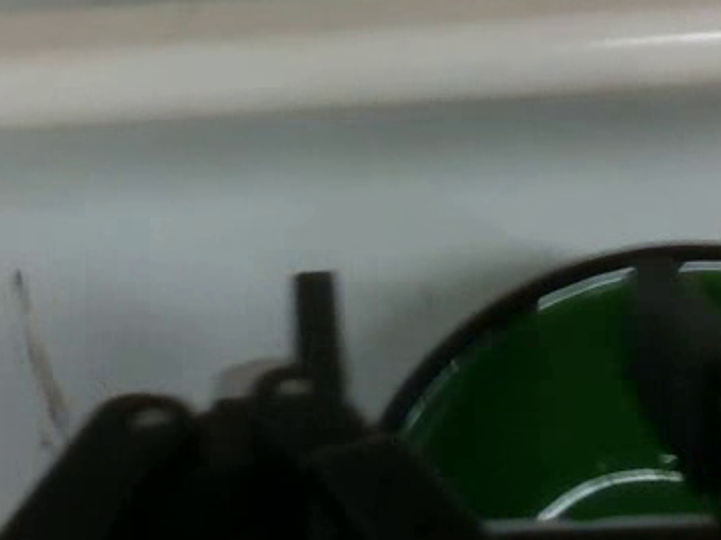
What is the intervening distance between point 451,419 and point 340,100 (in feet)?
0.269

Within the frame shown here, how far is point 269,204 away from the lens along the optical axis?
291 mm

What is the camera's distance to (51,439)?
0.287 metres

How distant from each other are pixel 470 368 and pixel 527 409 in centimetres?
2.1

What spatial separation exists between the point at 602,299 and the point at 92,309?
120mm

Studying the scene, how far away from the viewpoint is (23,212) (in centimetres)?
28.9

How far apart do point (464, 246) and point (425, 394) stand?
0.218ft

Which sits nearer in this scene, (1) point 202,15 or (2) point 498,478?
(1) point 202,15

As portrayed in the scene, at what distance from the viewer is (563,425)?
25.9cm

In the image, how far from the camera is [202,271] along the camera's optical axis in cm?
29.0

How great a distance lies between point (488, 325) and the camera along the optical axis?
23.5 centimetres

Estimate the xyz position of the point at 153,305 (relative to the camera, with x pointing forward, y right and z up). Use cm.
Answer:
(28.9, -4.9, -0.9)

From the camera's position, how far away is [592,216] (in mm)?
294

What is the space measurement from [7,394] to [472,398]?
11.4cm

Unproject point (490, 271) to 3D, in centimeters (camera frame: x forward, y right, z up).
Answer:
(29.3, 3.1, 0.0)

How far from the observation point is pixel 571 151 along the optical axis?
0.294 metres

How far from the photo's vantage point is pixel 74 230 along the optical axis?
11.39 inches

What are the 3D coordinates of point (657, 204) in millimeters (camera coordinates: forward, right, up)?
(294, 69, 16)

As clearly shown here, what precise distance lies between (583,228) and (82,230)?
119 mm

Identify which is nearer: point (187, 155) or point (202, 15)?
point (202, 15)
